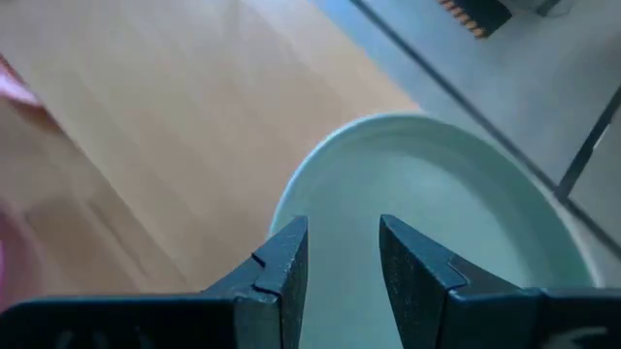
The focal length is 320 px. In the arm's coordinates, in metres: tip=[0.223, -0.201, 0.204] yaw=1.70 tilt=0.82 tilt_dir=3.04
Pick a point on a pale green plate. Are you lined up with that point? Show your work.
Pale green plate: at (400, 165)
Going straight down, the gripper lands at: (304, 262)
Gap right in the image ≈ 0.056 m
Gap up in the image ≈ 0.059 m
Image right, in the arm's axes = (cos(yaw), sin(yaw)) = (cos(1.70), sin(1.70)) = (-0.129, 0.992)
Image up, in the arm's axes = (-sin(yaw), cos(yaw)) = (-0.992, -0.129)
Move = gap right × image right + gap up × image up = 0.056 × (-0.129, 0.992) + 0.059 × (-0.992, -0.129) = (-0.066, 0.048) m
Goal = tip + move = (0.223, -0.201) + (-0.066, 0.048) = (0.157, -0.153) m
Distance to move = √((-0.066)² + 0.048²) = 0.082 m
Lined up (within 0.02 m)? 0.082 ≥ 0.02, so no
